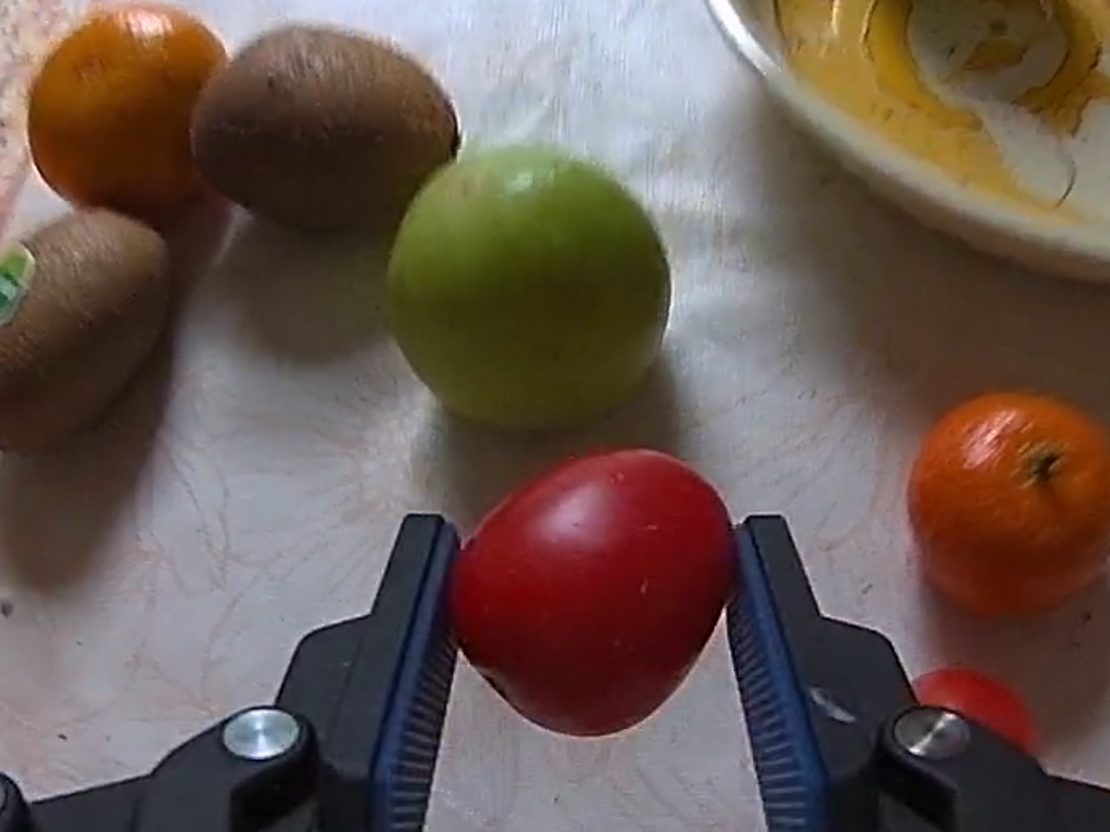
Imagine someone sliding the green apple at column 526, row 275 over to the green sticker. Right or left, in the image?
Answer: left
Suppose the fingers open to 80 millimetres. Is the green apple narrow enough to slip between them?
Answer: yes
